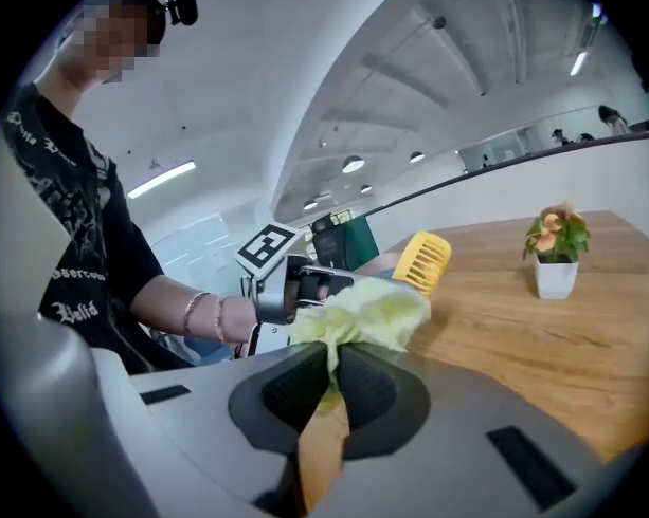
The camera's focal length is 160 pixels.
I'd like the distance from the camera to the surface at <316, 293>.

13.1 cm.

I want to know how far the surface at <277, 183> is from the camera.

277.7 cm.

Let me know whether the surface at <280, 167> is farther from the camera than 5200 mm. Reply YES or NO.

NO.

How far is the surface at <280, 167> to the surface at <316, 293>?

277.1 cm.

